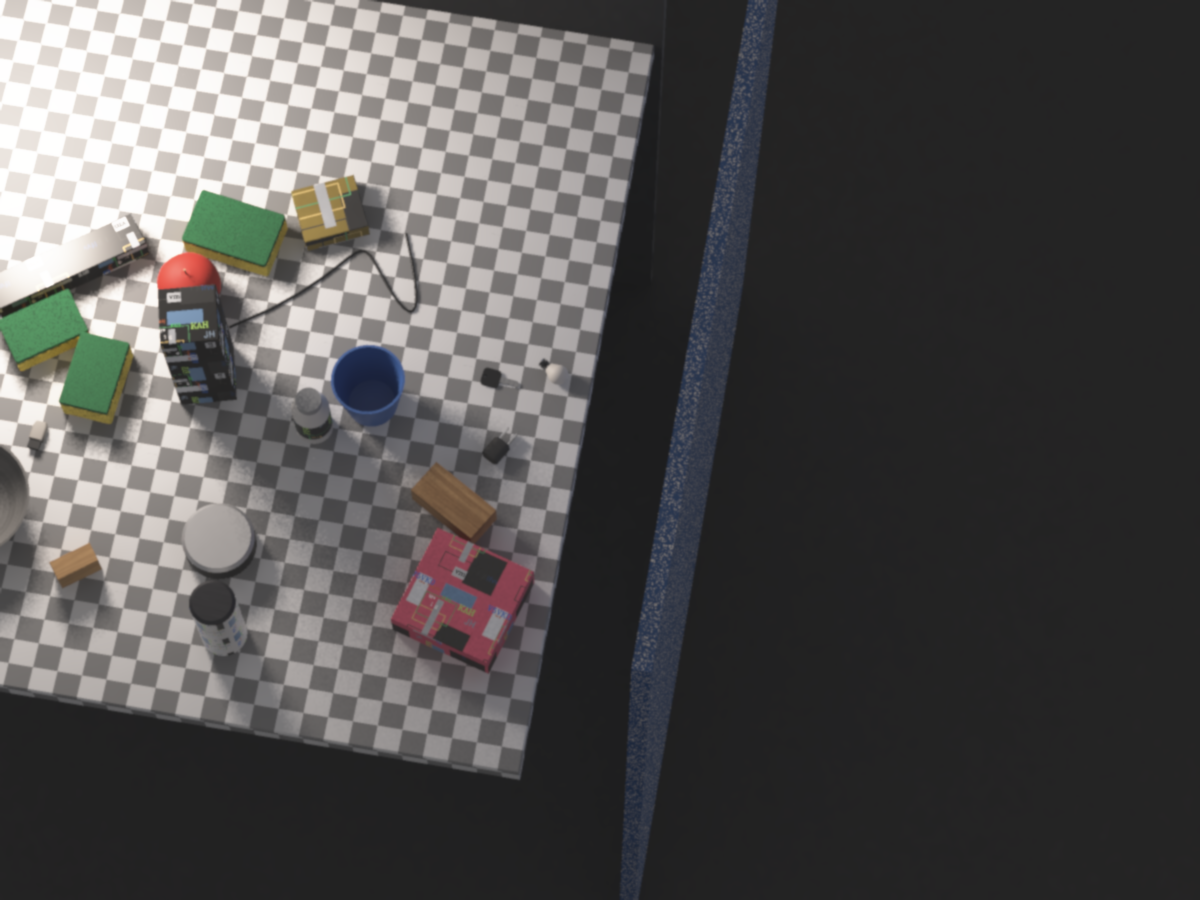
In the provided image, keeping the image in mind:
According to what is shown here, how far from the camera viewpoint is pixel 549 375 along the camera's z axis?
374.2cm

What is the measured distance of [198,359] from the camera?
3.62 meters

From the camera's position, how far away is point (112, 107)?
3.88m

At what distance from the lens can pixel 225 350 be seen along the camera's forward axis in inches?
143.44

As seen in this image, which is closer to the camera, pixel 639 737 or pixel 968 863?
pixel 639 737

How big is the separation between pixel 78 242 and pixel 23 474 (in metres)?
0.30

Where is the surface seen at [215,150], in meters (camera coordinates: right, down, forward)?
(-0.472, -0.368, 3.858)

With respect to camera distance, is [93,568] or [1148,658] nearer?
[93,568]

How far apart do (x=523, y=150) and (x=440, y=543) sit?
53.2cm

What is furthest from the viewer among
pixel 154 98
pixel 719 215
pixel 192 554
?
pixel 154 98

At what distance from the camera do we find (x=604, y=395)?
15.045 ft

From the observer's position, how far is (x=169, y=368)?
3.63 meters

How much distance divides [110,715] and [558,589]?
657 millimetres

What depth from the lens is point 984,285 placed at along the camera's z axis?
464.6 centimetres

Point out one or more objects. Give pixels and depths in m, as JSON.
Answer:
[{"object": "block", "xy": [75, 565], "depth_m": 3.643}, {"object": "sponge", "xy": [43, 329], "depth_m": 3.744}]

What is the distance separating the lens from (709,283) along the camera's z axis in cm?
319.8

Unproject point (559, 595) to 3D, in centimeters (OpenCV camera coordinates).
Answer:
(-5.8, 20.8, 448.3)

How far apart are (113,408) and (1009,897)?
4.785 ft
